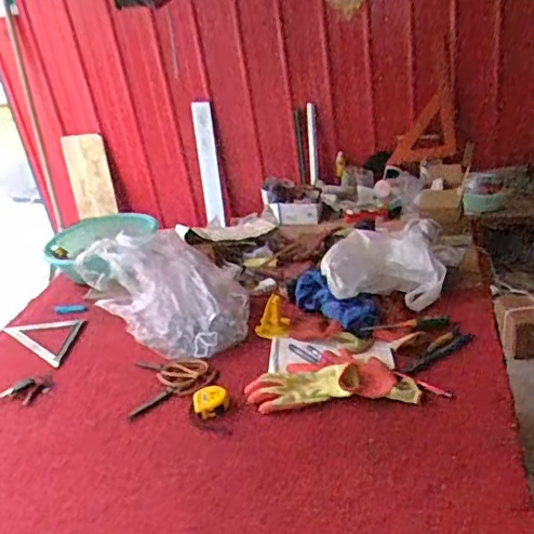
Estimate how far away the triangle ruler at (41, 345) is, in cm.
157.7
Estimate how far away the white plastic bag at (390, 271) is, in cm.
150.9
